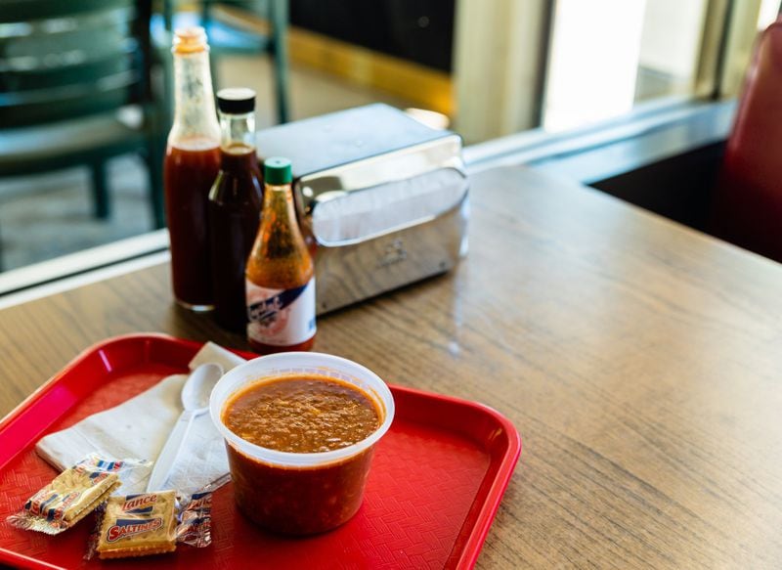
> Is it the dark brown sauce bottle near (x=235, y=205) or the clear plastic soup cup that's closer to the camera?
clear plastic soup cup
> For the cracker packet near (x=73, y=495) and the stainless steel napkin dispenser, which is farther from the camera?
stainless steel napkin dispenser
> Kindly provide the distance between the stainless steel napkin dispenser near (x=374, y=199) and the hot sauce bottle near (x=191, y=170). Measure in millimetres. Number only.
149
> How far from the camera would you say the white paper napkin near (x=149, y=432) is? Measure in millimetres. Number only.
970
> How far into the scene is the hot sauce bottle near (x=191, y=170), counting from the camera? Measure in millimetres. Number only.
1064
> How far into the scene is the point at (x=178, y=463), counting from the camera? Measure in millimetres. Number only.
931
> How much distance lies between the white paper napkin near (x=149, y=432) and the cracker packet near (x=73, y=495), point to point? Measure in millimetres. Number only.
98
